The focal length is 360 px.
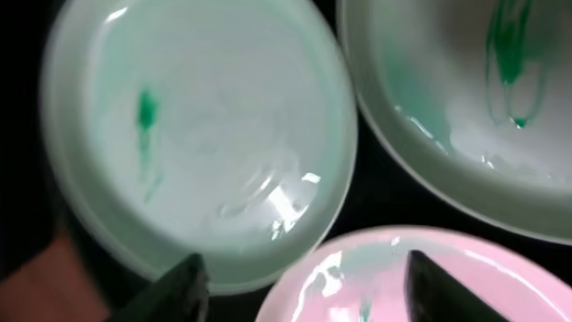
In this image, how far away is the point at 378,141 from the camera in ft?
0.566

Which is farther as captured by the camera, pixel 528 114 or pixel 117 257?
pixel 117 257

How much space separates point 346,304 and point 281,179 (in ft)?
0.256

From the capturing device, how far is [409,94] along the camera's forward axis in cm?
16.3

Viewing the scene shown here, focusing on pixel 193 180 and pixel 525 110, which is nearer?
pixel 525 110

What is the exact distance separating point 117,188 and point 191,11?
121 mm

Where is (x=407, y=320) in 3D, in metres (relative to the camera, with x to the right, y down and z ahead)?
(0.064, 0.084, 0.187)

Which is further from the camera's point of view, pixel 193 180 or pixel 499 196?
pixel 193 180

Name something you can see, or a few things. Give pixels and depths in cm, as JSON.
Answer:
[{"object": "back plate", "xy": [513, 76], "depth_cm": 14.7}]

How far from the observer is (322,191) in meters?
0.188

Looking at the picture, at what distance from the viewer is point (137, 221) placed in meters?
0.234

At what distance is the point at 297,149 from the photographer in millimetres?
187

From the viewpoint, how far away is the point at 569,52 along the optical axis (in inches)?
5.49

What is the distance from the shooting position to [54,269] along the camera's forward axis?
0.270 metres

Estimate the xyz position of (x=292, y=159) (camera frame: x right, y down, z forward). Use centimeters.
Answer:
(0.4, -0.1, 18.9)

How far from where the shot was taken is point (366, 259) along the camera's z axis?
188 millimetres

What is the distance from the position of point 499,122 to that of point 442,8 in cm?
5.6

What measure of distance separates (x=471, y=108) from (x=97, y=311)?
27.7 cm
